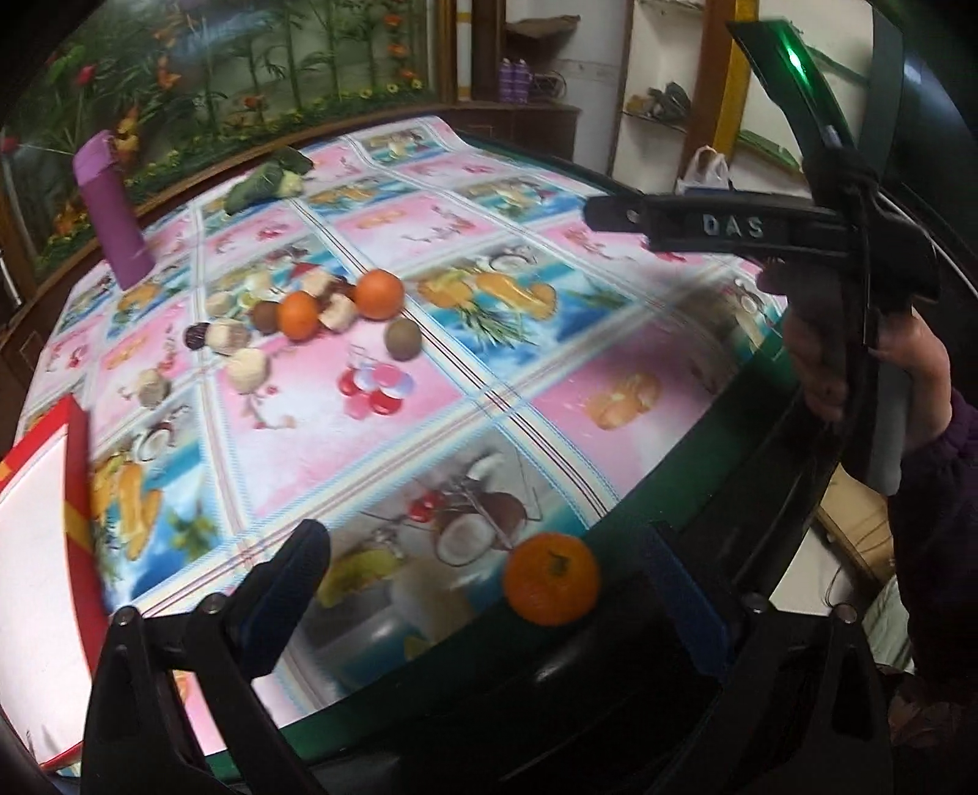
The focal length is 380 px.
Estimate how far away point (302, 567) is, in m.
0.087
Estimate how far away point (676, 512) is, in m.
0.155
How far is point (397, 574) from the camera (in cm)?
13.8
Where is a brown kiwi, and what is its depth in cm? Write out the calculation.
Position in the image: (402, 338)
Edges: (393, 320), (413, 359)
Size in pixels = √((413 - 393)² + (359 - 320)²) = 44 px
Actual size ≈ 2.4 cm
Distance = focal length · actual size / size in pixels = 380 · 2.4 / 44 = 20.7 cm
